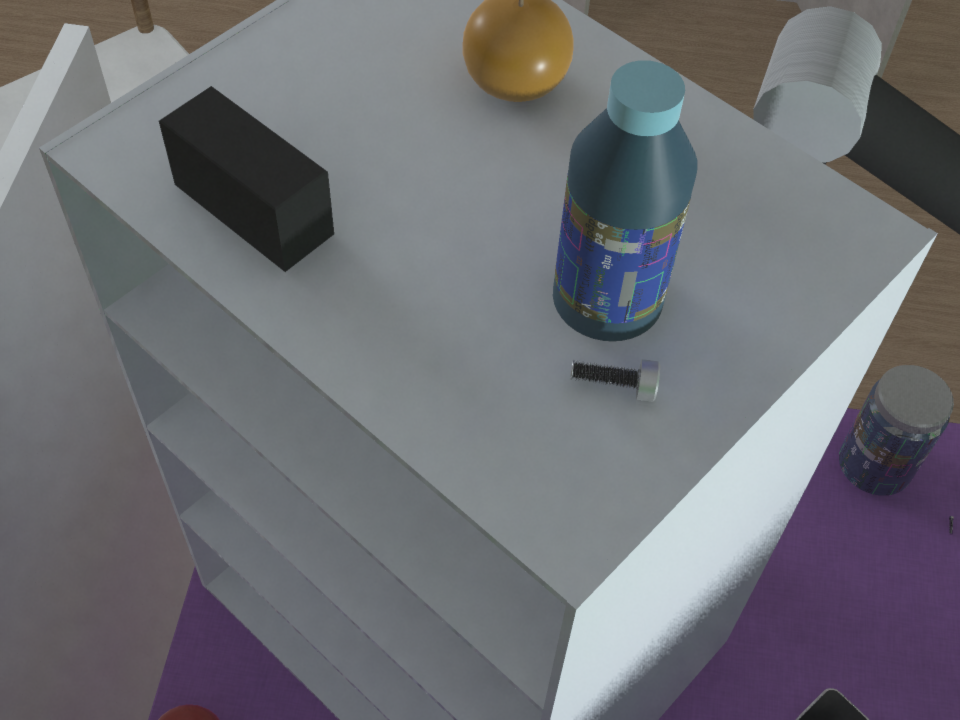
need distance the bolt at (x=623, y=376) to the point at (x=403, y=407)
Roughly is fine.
4 inches.
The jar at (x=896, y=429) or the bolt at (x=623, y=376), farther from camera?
The jar.
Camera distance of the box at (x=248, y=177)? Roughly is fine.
23 inches.
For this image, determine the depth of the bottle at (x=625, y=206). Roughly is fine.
20 inches.
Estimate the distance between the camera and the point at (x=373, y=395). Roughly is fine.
23 inches.
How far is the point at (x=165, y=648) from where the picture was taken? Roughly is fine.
58 inches.
